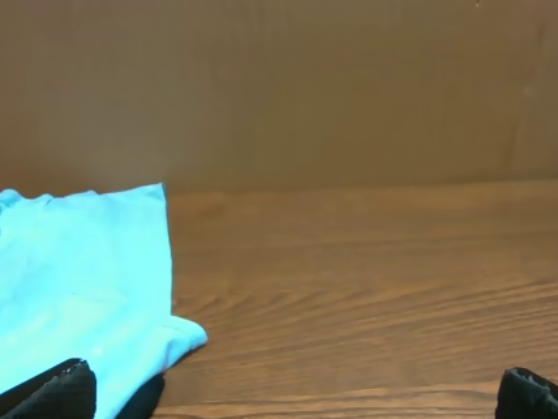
1. Is 18 cm more than the distance from the fingertips to the cloth seen at (41, 293)?
no
